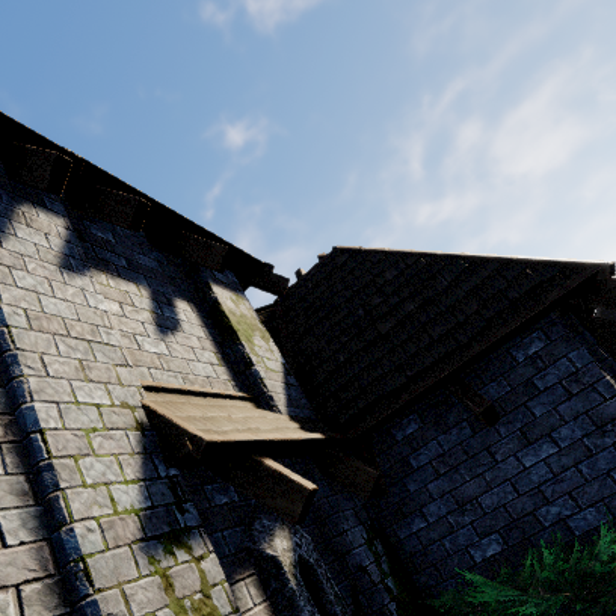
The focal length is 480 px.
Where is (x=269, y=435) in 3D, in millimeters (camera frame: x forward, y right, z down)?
(3819, -318, 1051)

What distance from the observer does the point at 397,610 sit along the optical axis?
429cm

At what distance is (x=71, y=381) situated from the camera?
2973 mm

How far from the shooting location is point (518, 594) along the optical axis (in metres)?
3.29

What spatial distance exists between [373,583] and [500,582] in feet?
3.71

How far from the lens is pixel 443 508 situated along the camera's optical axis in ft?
17.2

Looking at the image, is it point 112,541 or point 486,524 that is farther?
point 486,524

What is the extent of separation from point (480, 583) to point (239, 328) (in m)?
3.66

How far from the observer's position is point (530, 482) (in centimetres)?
494

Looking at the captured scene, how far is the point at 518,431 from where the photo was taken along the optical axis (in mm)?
5113

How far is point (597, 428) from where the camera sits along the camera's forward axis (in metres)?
4.82

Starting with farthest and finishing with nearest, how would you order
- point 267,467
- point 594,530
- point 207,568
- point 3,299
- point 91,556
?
1. point 594,530
2. point 267,467
3. point 3,299
4. point 207,568
5. point 91,556

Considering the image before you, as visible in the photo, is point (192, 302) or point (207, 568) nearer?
point (207, 568)

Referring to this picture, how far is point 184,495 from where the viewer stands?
10.1ft

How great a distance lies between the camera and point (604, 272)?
4611mm

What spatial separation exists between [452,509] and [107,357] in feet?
13.1

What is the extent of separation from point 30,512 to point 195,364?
261 cm

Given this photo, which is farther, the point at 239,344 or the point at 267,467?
the point at 239,344

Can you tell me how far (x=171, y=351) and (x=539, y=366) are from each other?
150 inches

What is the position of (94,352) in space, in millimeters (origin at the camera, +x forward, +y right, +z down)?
(3347, -1529, 329)

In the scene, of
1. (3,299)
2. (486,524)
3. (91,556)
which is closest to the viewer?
(91,556)

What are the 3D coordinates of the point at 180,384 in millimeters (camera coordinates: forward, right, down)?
(4357, -1188, 722)

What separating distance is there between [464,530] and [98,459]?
13.4ft
